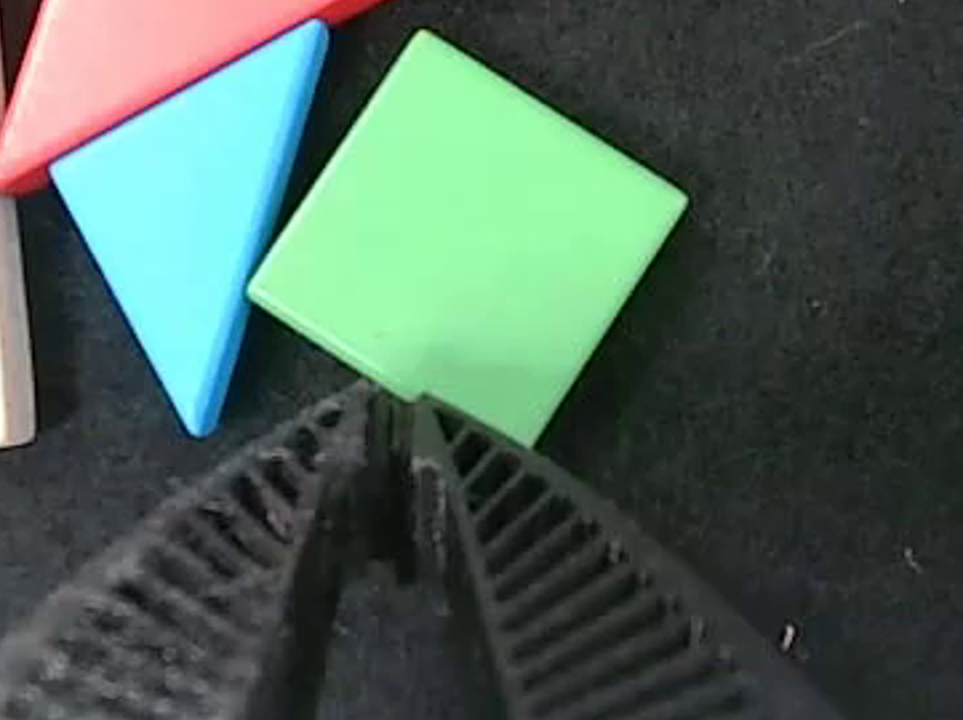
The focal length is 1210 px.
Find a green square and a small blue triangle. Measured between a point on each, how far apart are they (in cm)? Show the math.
Green square: at (470, 241), depth ≈ 12.8 cm
Small blue triangle: at (174, 193), depth ≈ 13.0 cm
Difference across the image ≈ 3.2 cm
Depth difference = 13.0 - 12.8 = 0.2 cm
Total distance = sqrt(difference across the image^2 + depth difference^2) = sqrt(3.2^2 + 0.2^2) = 3.2 cm
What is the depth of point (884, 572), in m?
0.134
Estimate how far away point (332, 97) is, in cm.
13.9
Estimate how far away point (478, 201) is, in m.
0.129
